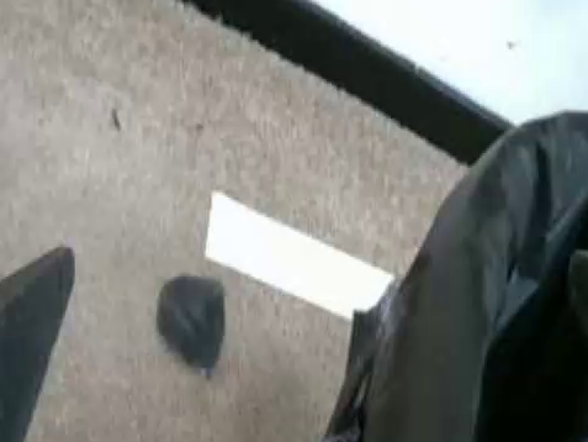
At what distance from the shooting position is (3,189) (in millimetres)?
412

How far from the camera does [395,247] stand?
1.875ft

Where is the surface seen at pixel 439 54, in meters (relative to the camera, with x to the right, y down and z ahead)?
(0.144, -0.123, 0.612)

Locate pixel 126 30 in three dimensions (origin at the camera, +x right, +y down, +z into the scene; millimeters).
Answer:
(-149, -126, 534)

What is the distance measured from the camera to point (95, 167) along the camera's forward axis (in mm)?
456

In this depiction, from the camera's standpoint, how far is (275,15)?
1.951 ft

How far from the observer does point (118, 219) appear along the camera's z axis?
1.459ft

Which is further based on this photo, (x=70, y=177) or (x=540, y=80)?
(x=540, y=80)

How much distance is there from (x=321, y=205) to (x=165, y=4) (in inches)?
8.08

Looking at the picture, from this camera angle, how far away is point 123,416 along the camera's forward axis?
0.379m

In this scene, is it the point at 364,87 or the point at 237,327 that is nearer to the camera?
the point at 237,327

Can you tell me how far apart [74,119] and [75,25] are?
7.9 centimetres

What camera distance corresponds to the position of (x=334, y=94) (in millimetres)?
629

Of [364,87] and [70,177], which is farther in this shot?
[364,87]

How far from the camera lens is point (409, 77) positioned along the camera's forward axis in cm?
62.5

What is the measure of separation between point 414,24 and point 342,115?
95mm

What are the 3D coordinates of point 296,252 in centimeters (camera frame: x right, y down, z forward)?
(0.2, 2.0, 51.0)

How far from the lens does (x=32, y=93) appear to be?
459 mm

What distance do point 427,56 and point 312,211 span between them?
0.179m

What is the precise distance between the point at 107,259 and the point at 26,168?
77 millimetres

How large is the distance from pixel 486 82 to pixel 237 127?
26.2 centimetres
